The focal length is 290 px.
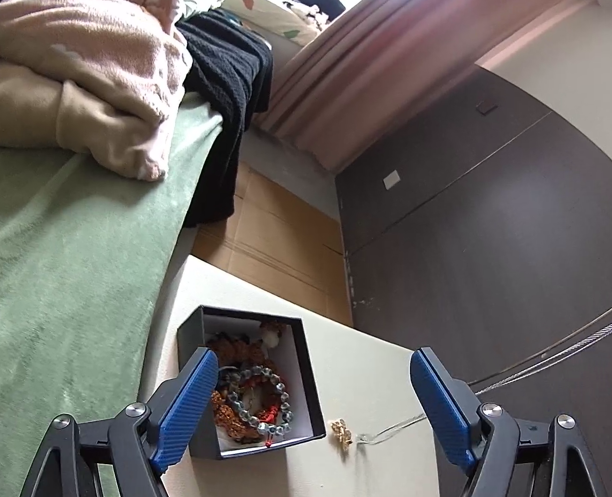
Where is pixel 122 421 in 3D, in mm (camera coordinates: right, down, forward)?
(-53, 48, 59)

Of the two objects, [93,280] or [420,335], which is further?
[420,335]

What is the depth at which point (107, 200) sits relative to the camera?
0.801 ft

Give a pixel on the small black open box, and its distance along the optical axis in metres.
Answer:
(308,368), 0.237 metres

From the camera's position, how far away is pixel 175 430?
6.8 cm

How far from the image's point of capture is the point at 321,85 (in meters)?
1.259

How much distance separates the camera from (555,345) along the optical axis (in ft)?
1.619

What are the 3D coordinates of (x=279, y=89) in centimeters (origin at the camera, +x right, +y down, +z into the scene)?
(-13.2, -78.9, 127.5)

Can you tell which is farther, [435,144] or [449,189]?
[435,144]

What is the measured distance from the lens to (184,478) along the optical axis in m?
0.154

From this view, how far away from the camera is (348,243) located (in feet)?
4.526

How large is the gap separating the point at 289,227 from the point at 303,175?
453mm

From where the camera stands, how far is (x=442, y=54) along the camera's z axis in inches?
43.19

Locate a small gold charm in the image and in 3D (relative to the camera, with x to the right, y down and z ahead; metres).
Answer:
(342, 432), at (0.040, 0.205, 0.275)

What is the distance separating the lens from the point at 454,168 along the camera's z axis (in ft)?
3.399

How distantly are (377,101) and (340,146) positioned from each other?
1.109ft

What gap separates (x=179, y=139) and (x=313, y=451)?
438mm

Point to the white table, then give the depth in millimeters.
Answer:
(357, 485), 244 millimeters

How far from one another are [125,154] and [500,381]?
2.931 feet

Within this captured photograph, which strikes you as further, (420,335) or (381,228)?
(381,228)

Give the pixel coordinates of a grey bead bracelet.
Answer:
(263,399)
